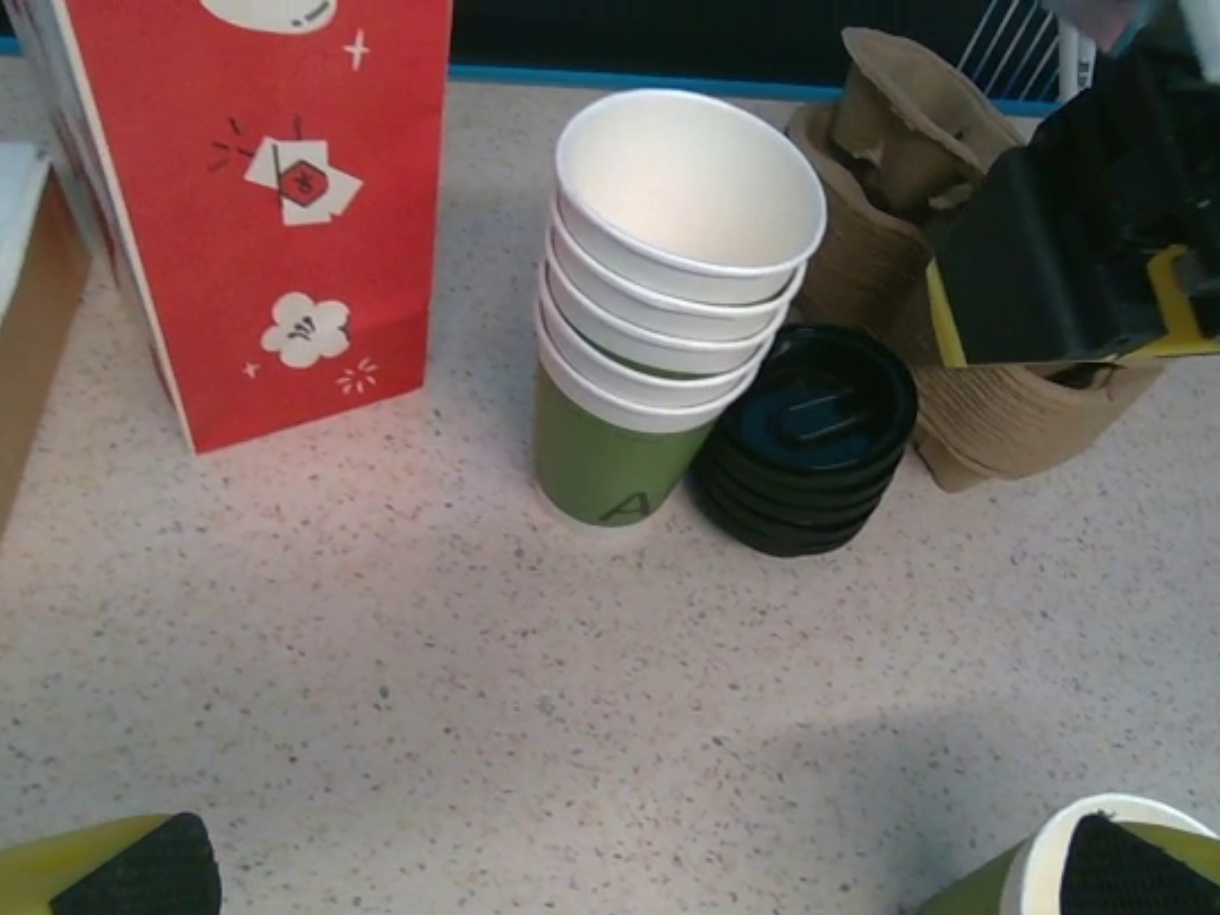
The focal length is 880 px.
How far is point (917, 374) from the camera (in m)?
0.420
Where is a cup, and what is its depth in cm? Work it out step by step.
Location: (684, 191)
Edges: (565, 134), (810, 256)
Size in pixels = sqrt((810 - 565)**2 + (256 - 134)**2) = 274 px
True size ~ 8.7 cm
Depth = focal length * true size / size in pixels = 880 * 8.7 / 274 = 27.9 cm
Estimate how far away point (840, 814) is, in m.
0.360
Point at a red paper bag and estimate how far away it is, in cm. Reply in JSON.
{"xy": [252, 141], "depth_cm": 28.0}
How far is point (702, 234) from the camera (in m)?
0.305
